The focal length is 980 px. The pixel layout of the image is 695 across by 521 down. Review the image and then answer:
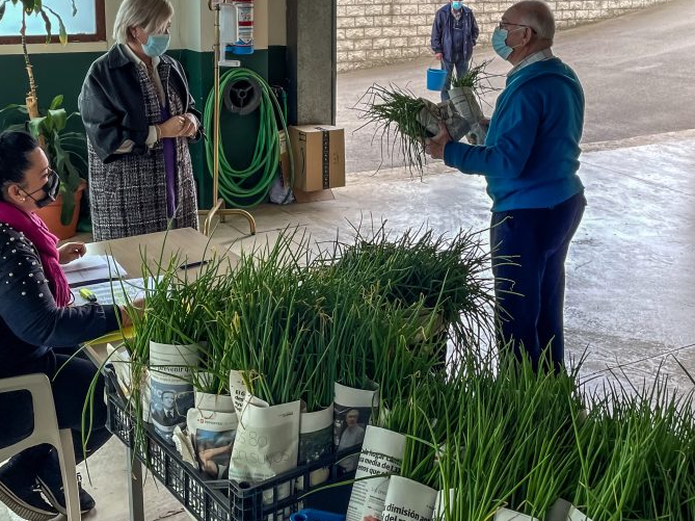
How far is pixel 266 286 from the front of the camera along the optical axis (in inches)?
74.6

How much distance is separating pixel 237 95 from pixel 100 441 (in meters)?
4.66

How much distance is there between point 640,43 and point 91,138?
51.6 feet

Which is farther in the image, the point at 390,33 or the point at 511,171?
the point at 390,33

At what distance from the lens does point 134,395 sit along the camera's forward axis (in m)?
1.96

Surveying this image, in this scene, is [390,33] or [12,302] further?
[390,33]

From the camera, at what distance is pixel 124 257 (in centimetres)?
341

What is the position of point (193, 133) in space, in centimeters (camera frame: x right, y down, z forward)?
(-67, -55, 430)

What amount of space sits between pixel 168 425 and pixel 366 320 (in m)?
0.43

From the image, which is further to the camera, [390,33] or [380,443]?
[390,33]

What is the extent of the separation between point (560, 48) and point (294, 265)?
16.9 m

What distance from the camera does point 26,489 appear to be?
3.12 metres

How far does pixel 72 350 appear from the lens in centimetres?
303

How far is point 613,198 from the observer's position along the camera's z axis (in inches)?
312

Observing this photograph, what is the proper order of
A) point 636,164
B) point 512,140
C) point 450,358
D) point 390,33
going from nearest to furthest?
point 450,358 < point 512,140 < point 636,164 < point 390,33

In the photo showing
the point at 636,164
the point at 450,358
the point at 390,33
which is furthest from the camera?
the point at 390,33

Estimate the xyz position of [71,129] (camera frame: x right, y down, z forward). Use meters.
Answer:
(-1.96, -0.93, 6.98)

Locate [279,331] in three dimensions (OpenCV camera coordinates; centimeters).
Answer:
(-12, 13, 179)

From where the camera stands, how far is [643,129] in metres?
11.9

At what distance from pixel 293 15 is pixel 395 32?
8.70m

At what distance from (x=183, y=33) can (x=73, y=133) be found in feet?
3.90

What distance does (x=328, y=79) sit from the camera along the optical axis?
25.9 ft

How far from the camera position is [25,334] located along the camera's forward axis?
8.35 feet
